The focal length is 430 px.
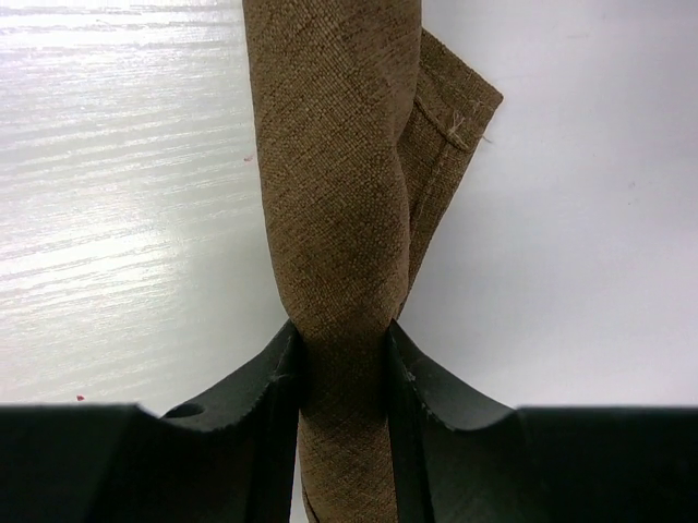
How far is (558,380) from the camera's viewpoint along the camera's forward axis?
0.198 m

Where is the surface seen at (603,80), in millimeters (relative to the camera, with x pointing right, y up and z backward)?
(99, 70, -162)

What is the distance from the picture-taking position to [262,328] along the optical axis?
15.2 centimetres

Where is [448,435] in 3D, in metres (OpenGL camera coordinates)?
(0.010, -0.018, -0.043)

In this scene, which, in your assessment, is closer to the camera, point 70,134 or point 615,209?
point 70,134

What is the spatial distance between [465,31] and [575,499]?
150mm

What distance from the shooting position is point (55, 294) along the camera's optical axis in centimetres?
13.1

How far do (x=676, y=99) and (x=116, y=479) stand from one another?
22.5 centimetres

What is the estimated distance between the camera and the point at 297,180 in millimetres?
112

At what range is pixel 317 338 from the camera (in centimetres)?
12.0

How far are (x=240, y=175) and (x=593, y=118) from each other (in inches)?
5.39

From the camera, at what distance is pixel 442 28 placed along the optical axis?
141 millimetres

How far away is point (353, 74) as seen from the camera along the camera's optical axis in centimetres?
10.4

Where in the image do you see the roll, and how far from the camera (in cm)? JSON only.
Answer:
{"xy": [338, 163], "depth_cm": 10.7}

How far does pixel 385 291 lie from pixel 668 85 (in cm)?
15.2

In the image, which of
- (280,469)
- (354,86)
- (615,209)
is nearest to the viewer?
(280,469)

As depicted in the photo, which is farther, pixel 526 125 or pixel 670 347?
pixel 670 347

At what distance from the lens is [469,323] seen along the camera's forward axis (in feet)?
0.574
